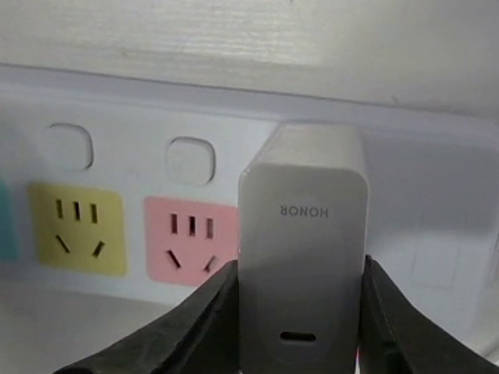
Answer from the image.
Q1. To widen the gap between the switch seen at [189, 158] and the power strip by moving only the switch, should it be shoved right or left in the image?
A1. right

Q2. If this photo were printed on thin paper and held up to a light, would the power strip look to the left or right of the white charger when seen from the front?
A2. left

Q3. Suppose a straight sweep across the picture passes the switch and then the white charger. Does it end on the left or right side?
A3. right

